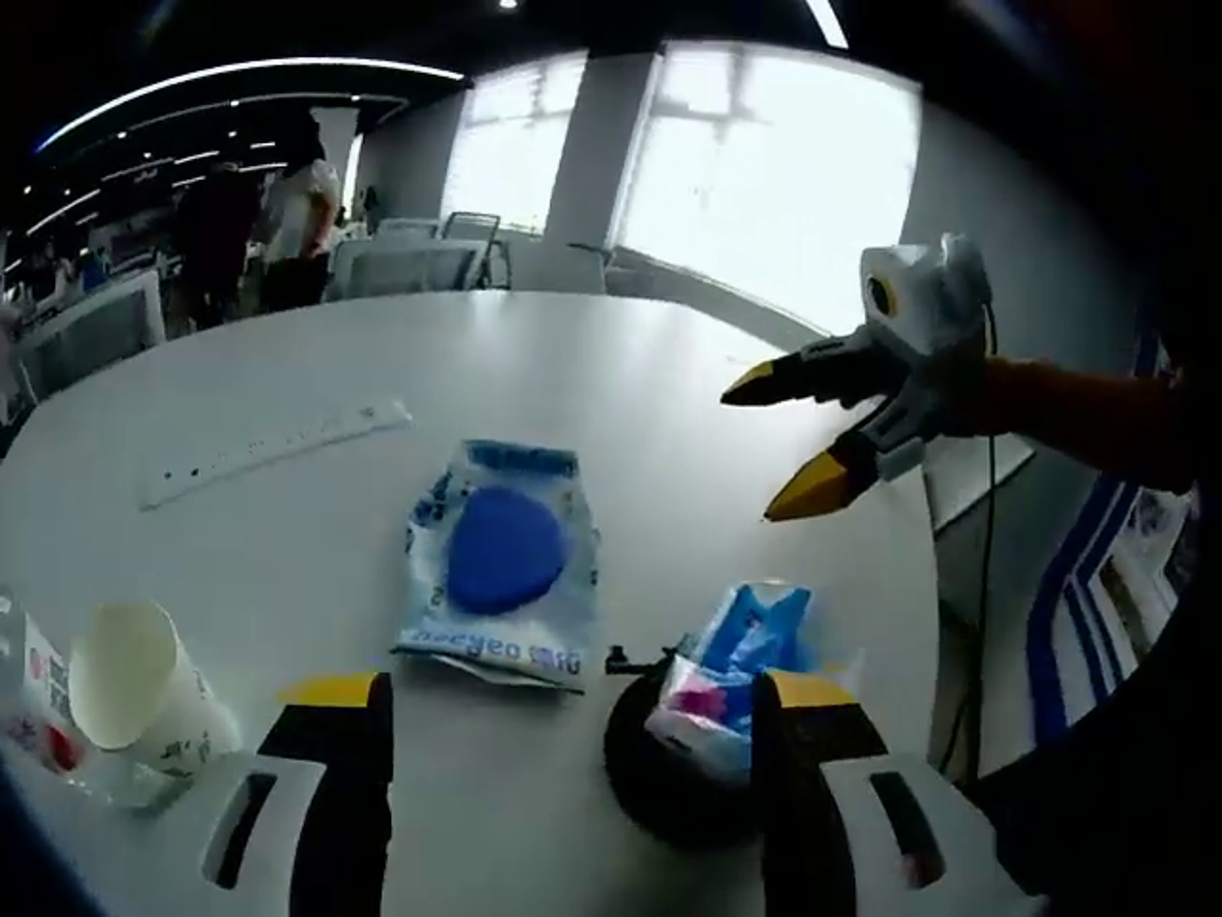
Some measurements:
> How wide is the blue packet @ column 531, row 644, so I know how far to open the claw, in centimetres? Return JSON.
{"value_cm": 12.7}
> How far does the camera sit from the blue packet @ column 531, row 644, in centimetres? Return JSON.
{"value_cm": 21.0}
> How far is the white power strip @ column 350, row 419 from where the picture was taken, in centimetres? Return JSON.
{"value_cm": 37.1}
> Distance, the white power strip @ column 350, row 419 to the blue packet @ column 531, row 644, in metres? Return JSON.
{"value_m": 0.314}
